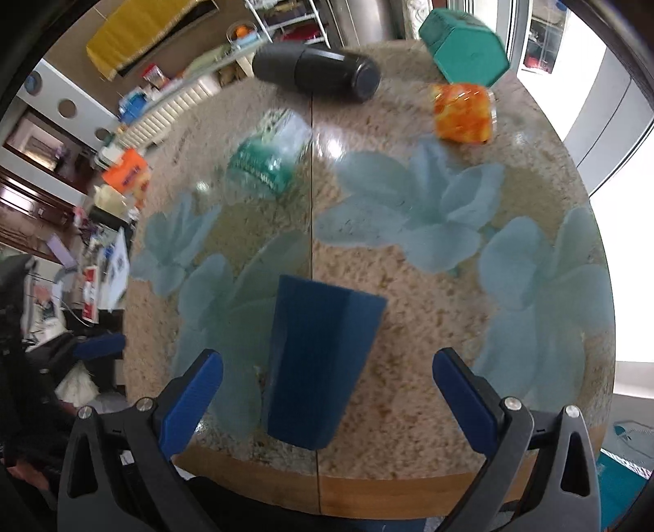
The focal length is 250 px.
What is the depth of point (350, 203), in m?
0.232
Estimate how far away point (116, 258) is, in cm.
77.3
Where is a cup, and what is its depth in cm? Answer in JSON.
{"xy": [319, 364], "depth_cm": 14.6}
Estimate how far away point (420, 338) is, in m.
0.190
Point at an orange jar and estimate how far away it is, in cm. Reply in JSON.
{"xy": [464, 113], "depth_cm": 16.6}
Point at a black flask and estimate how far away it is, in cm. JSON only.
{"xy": [315, 72], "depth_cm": 22.1}
